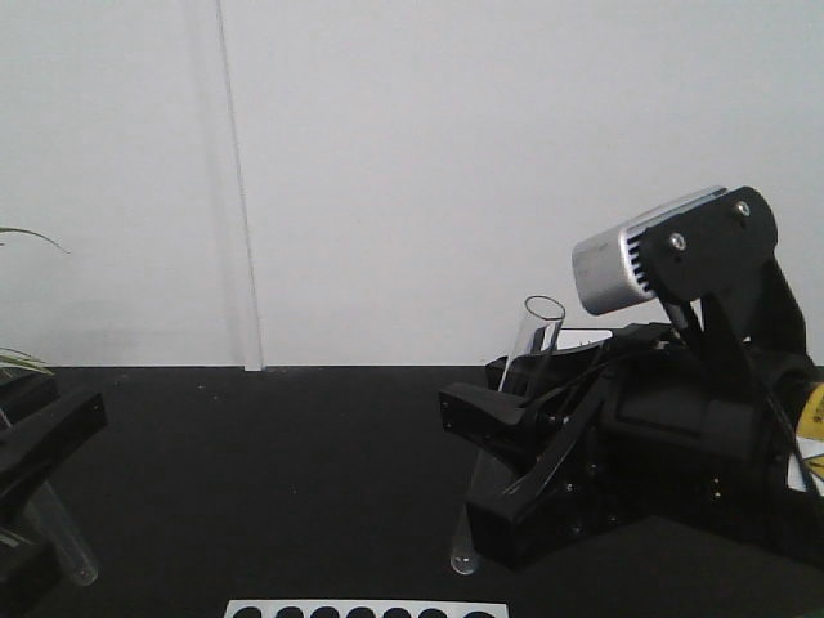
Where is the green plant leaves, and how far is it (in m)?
(10, 359), 0.558 m
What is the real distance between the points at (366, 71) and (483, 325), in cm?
40.6
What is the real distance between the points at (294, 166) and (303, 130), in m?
0.05
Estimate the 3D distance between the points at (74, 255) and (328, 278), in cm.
37.6
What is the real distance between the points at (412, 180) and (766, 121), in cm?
48.0
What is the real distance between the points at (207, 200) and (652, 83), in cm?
62.4
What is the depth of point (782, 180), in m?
0.88
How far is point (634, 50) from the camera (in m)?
0.81
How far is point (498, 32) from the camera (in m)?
0.81
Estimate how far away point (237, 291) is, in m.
0.95
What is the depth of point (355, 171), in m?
0.88
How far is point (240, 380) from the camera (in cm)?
97.5
